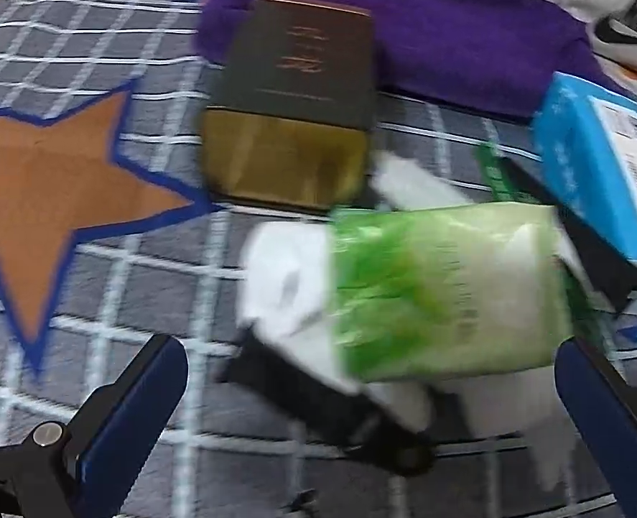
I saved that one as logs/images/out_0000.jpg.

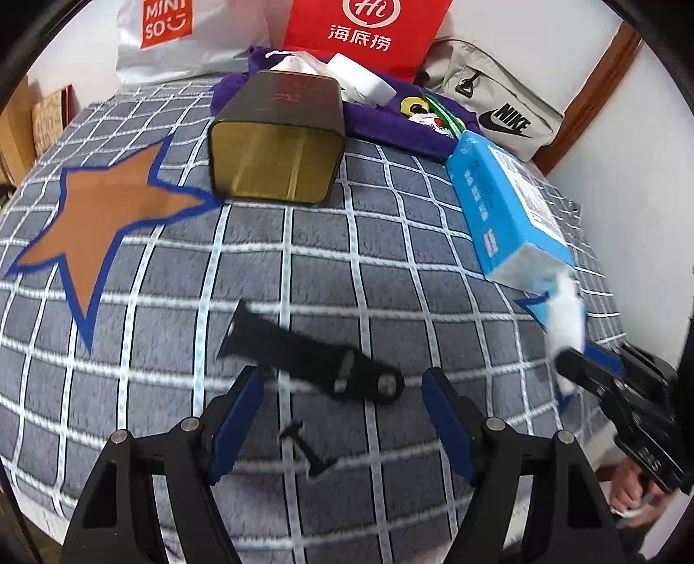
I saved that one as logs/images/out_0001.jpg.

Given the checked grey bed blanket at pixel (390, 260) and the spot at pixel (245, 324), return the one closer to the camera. The spot at pixel (245, 324)
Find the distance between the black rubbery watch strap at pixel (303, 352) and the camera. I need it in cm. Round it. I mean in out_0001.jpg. 12 centimeters
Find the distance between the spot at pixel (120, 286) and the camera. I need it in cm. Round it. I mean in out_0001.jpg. 11 centimeters
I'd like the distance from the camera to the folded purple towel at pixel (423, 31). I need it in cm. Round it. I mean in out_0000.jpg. 35 centimeters
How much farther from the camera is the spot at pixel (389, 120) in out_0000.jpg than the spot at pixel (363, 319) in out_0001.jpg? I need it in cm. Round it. 13 centimeters
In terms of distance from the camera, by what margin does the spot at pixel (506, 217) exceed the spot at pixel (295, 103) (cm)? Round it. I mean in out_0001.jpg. 4 centimeters
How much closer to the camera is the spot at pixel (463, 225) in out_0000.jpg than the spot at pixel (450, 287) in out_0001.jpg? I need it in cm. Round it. 4 centimeters
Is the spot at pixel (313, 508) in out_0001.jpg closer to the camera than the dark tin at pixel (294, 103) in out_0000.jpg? Yep
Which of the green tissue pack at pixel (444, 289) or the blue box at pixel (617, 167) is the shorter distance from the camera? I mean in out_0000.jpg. The green tissue pack
